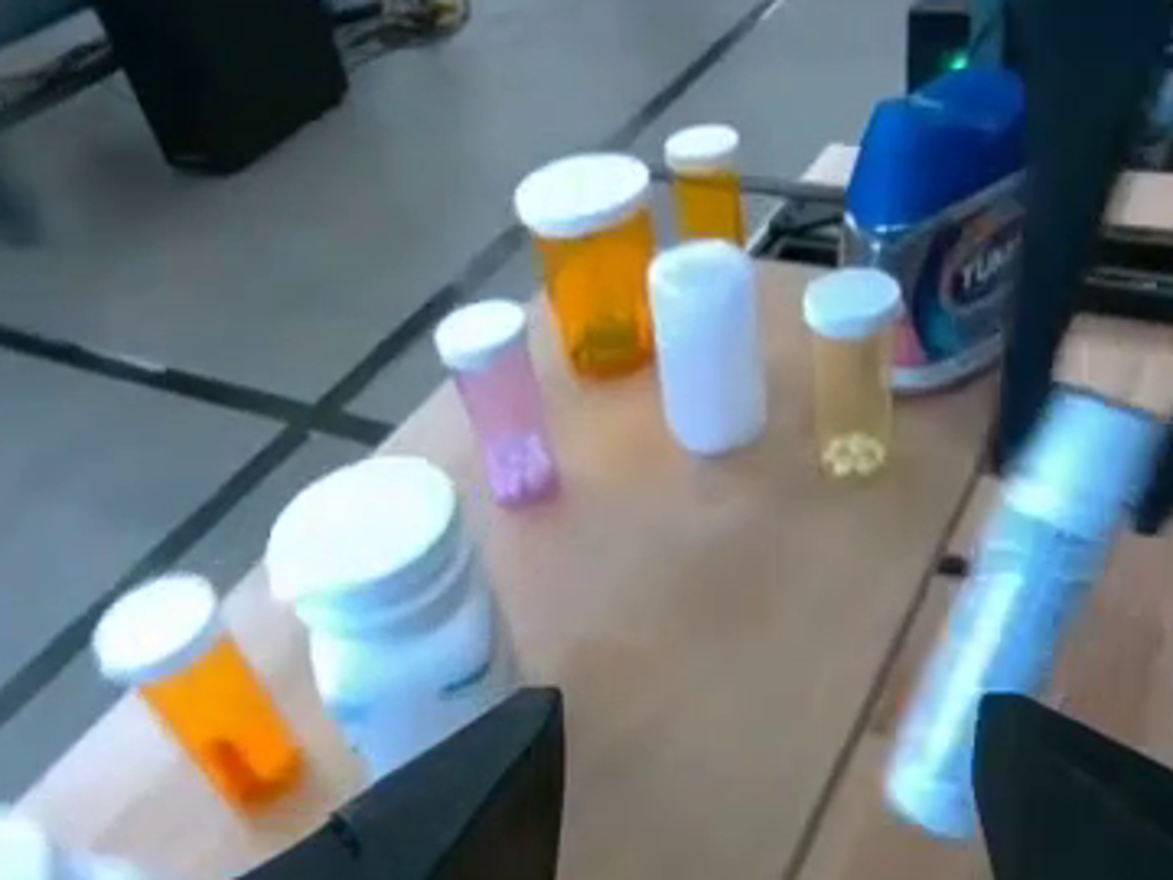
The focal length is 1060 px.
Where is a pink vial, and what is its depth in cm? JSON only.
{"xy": [480, 337], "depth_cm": 30.3}
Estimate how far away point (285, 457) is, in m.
1.970
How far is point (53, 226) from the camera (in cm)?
281.5
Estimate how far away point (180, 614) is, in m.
0.235
